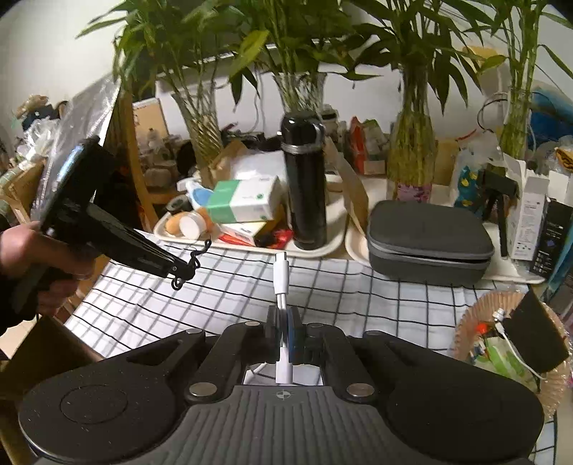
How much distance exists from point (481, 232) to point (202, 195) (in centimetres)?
57.2

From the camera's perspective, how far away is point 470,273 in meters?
0.319

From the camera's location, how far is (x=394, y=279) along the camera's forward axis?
15.75 inches

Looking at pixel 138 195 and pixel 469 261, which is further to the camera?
pixel 138 195

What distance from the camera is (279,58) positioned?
0.412 m

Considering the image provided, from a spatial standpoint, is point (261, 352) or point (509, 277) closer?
point (261, 352)

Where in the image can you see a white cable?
(282,283)

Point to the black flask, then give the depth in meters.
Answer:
[304, 186], 0.401 meters

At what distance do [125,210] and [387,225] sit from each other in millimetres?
722

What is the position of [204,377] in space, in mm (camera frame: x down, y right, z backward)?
(33, -20, -60)

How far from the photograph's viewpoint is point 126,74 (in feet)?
1.267

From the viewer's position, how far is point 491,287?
0.343 meters

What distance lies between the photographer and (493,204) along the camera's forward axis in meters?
0.401

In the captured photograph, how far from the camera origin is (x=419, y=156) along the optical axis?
0.449 meters

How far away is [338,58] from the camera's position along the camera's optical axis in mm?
338

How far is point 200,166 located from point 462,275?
606mm

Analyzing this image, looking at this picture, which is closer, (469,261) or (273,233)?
(469,261)

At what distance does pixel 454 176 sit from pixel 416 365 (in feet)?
1.774

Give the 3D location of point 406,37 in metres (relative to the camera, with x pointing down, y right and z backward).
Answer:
(-0.345, 0.201, -0.302)
